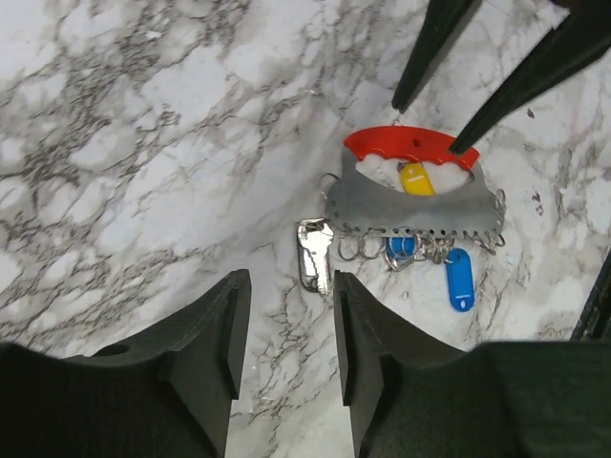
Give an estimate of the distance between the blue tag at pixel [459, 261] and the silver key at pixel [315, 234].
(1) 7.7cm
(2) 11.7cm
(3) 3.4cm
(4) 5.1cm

2

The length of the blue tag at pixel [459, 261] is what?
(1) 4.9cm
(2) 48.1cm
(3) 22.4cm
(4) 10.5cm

1

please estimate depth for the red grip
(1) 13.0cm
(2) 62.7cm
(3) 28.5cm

3

